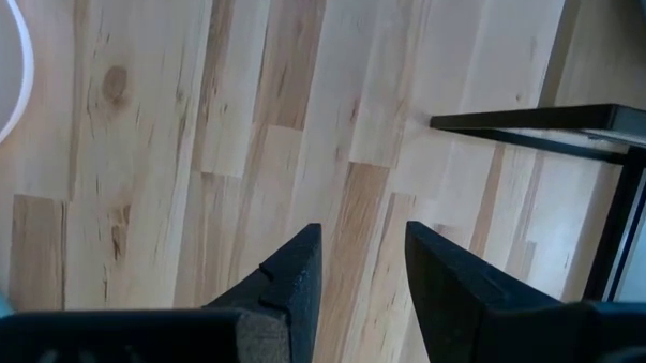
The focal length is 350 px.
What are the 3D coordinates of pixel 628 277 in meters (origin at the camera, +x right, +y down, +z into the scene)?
(0.315, 0.100, 0.347)

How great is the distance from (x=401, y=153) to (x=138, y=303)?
27.0 cm

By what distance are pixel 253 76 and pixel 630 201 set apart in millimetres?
376

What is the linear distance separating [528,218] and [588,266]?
3.64 inches

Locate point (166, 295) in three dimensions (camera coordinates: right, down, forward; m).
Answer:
(-0.140, 0.102, 0.314)

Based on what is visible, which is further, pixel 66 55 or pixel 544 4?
pixel 544 4

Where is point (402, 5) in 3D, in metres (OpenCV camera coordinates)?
(0.067, -0.149, 0.289)

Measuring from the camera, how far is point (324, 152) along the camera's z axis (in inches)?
12.01

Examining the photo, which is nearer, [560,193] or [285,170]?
[285,170]

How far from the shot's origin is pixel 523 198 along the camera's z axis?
13.09 inches

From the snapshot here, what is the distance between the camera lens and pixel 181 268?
1.019 ft

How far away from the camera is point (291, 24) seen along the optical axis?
0.283 meters

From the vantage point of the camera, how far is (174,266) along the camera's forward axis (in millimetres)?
310

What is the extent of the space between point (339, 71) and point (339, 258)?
0.168 metres

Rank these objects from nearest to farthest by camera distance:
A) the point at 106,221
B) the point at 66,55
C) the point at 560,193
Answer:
the point at 66,55 < the point at 106,221 < the point at 560,193

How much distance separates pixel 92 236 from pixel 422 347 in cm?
32.6

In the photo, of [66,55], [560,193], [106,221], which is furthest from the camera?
[560,193]

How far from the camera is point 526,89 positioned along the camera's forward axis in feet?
1.028

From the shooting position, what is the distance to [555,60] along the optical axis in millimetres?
165

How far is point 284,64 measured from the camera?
0.288m

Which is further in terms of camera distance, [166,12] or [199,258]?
[199,258]

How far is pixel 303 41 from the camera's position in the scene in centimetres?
28.7

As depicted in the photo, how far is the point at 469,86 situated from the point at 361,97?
0.100 metres
